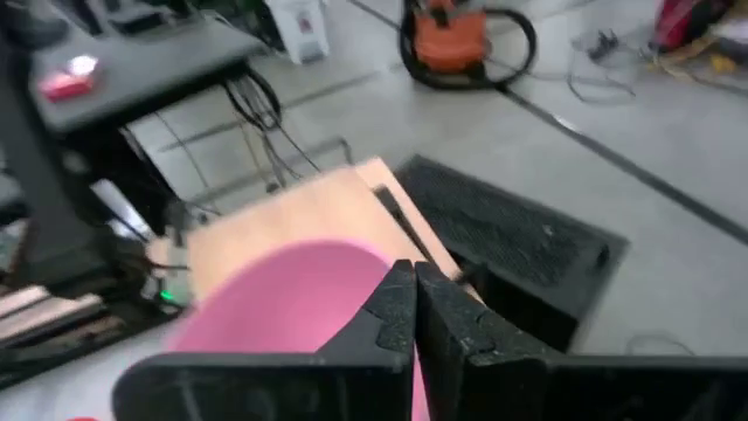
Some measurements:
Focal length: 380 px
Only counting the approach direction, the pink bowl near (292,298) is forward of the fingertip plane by 10.0 centimeters.
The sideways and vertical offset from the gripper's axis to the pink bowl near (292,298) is 6.3 centimeters left and 7.4 centimeters down.
